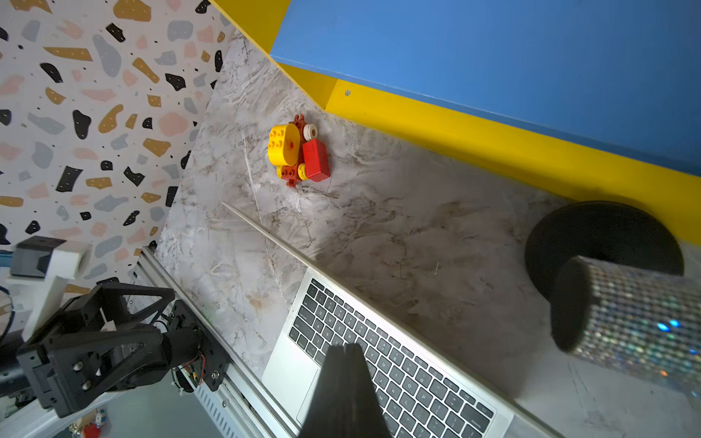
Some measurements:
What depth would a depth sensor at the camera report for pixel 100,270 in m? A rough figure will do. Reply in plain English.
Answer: Estimated at 0.60 meters.
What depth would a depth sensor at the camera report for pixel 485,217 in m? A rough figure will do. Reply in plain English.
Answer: Estimated at 0.30 meters.
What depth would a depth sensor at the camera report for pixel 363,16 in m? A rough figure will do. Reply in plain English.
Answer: Estimated at 0.25 meters.
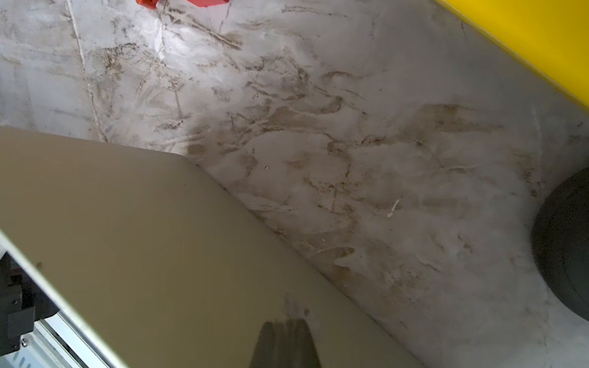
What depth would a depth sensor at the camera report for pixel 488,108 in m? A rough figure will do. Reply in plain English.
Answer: Estimated at 0.24 meters.
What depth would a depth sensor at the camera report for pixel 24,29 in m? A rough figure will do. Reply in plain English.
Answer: Estimated at 0.33 meters.
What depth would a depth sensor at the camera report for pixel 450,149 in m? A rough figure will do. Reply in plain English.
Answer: Estimated at 0.25 meters.
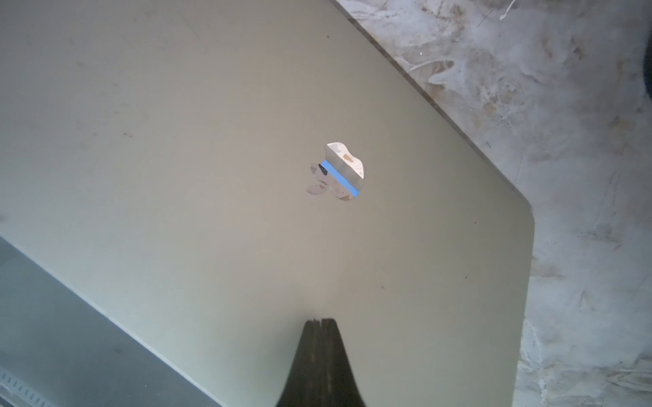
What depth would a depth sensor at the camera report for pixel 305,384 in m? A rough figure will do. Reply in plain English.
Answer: Estimated at 0.06 meters.
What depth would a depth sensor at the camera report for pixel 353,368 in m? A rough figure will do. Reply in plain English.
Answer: Estimated at 0.09 meters.
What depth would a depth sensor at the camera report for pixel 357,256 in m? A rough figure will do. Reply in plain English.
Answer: Estimated at 0.11 meters.
